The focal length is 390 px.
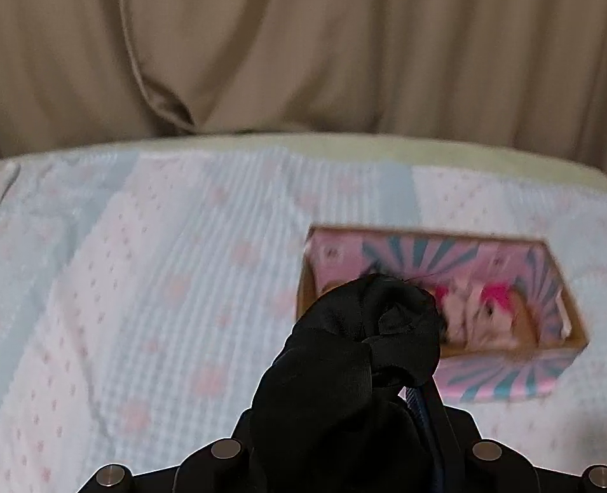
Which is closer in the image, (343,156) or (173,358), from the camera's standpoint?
(173,358)

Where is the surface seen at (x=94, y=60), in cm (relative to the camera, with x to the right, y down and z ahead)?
(-48.1, -42.3, 71.9)

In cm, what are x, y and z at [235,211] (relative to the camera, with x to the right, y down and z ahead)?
(-11.9, -6.2, 67.6)

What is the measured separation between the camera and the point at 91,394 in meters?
0.429

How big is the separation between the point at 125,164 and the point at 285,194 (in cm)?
41.9

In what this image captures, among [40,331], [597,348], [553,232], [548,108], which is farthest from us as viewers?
[548,108]

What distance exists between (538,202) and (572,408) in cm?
43.8

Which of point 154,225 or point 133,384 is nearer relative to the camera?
point 133,384

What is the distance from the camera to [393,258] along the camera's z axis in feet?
1.533

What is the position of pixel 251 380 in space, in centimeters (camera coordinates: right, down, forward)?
(-6.5, 15.7, 44.3)

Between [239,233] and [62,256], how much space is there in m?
0.344

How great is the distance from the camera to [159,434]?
1.290ft

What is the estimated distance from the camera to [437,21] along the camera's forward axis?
0.674m

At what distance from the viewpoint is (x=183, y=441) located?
1.270 feet

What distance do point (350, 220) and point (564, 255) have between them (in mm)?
378

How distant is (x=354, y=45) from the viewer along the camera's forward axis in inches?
28.59

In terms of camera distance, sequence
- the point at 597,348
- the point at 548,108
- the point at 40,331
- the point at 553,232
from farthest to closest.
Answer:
the point at 548,108 → the point at 553,232 → the point at 40,331 → the point at 597,348

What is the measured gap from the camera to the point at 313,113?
82.6 cm

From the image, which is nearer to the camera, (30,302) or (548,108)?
(30,302)

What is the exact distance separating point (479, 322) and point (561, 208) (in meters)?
0.414

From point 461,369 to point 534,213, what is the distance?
0.433 metres

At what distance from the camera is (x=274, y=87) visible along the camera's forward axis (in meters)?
0.775

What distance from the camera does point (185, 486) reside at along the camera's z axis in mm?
63
